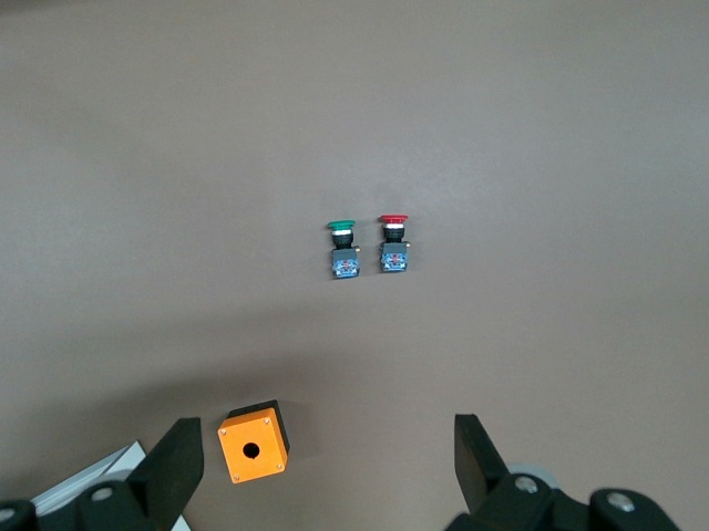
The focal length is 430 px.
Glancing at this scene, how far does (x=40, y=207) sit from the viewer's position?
0.594m

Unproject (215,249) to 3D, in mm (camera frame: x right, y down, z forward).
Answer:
(-200, -25, 606)

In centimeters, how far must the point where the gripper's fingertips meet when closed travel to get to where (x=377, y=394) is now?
48.3

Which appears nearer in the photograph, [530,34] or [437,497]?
[530,34]

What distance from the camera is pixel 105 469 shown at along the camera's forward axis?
21.64 inches

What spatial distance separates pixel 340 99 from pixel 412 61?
113mm

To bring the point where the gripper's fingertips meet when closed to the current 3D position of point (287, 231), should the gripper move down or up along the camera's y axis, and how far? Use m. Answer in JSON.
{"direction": "up", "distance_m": 0.110}

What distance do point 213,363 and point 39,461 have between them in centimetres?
29.6

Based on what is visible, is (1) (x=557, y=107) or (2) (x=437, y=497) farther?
(2) (x=437, y=497)

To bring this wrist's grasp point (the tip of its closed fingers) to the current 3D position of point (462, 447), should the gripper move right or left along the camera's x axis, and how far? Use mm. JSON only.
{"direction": "right", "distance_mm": 45}

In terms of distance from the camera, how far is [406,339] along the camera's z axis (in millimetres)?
623

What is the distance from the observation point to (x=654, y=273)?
62.6 cm

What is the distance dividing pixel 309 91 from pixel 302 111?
0.095 feet

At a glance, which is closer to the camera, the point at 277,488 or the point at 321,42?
the point at 321,42

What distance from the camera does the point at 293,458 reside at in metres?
0.632

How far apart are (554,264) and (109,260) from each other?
2.094 ft

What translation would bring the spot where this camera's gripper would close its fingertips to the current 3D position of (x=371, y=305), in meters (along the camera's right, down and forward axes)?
(0.032, -0.004, 0.454)

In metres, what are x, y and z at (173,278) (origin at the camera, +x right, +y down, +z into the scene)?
(-0.261, 0.016, 0.607)

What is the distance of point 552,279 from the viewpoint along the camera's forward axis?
2.042ft

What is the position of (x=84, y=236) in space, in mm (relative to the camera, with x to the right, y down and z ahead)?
(-384, -44, 599)

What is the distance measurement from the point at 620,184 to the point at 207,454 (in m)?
0.720

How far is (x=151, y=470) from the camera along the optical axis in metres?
0.115

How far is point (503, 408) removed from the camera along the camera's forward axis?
0.635 m

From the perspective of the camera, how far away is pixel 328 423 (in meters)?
0.629

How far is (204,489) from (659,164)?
82.0 centimetres
